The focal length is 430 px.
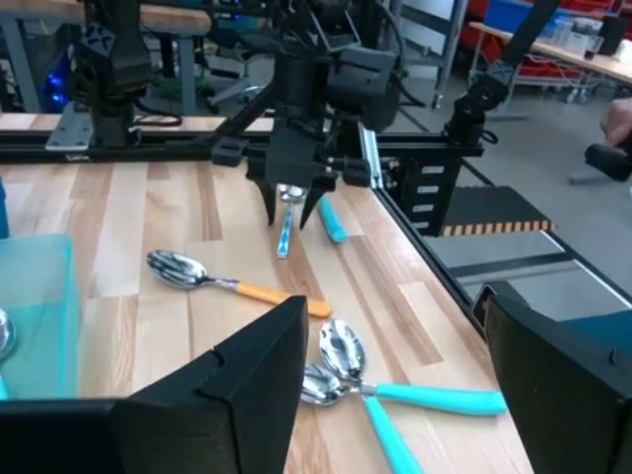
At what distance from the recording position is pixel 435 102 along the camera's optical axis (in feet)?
11.94

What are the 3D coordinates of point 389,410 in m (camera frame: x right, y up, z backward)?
(0.060, -0.141, -0.340)

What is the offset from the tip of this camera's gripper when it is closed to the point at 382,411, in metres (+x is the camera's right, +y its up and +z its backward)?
(0.031, -0.116, -0.219)

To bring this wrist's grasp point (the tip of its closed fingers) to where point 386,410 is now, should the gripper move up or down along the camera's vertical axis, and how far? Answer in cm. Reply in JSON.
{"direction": "down", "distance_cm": 12.0}

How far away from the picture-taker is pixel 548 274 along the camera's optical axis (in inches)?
77.02

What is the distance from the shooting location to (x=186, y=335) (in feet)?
1.29

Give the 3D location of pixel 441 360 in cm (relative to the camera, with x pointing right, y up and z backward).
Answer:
(11.8, -11.5, -38.8)

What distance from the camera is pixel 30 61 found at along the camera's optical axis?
5.468 ft

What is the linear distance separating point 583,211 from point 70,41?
3126mm

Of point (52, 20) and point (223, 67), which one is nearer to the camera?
point (52, 20)

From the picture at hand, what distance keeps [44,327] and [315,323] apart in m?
0.23

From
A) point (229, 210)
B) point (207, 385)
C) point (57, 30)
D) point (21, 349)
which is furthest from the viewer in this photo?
point (57, 30)

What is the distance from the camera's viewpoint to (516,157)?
3139mm

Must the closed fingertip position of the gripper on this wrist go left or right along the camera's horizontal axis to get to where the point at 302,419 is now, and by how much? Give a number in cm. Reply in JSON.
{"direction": "left", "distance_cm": 3.1}

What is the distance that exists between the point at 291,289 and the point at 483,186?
243.8cm

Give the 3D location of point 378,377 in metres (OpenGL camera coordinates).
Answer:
(0.055, -0.123, -0.368)

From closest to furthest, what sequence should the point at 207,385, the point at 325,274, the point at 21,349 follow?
the point at 207,385 → the point at 21,349 → the point at 325,274

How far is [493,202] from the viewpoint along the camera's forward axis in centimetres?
243.8

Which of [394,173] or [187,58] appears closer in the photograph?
[394,173]

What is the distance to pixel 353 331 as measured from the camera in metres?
0.41

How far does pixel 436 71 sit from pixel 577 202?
6.073 ft

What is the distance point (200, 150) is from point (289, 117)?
26.1 cm

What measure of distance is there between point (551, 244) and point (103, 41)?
2252 mm

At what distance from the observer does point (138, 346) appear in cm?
37.7

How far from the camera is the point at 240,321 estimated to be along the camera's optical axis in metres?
0.41

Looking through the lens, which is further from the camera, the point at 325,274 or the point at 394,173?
the point at 394,173

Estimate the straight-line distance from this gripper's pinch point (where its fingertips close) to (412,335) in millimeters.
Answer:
321
